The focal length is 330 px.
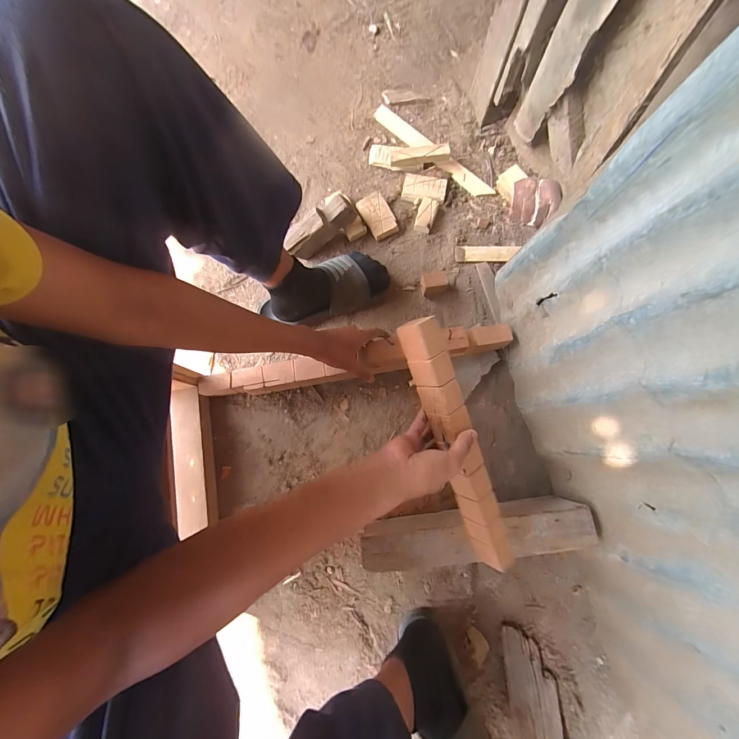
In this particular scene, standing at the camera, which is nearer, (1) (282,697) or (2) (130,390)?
(2) (130,390)

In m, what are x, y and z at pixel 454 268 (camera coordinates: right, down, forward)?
(0.180, -0.214, 0.700)

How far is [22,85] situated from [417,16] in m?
0.966

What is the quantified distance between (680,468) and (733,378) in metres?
0.136

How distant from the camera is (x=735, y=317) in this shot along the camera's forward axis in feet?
0.938

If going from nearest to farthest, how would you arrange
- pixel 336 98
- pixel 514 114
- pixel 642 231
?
1. pixel 642 231
2. pixel 514 114
3. pixel 336 98

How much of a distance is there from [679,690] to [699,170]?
61.4 cm

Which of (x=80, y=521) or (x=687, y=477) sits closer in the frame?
(x=80, y=521)

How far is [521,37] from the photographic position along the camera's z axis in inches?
22.44

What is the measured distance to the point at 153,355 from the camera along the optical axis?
380mm

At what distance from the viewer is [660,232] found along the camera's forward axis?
13.01 inches

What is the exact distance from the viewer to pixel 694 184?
0.967 feet

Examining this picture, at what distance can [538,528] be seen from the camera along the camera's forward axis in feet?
1.617

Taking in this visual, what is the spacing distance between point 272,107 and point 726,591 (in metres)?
1.161

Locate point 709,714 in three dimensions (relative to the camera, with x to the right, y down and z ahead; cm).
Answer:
(40.2, 40.8, 39.1)

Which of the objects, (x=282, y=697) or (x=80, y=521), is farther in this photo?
(x=282, y=697)

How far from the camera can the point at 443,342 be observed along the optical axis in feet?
1.849

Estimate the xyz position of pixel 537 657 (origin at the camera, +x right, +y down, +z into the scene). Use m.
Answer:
(0.277, 0.476, 0.546)

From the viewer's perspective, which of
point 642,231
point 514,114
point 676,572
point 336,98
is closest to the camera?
point 642,231

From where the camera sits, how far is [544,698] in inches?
20.73

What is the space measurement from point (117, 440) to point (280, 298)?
1.126 feet

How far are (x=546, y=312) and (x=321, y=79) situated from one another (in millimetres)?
783

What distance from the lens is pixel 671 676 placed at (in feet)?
1.437
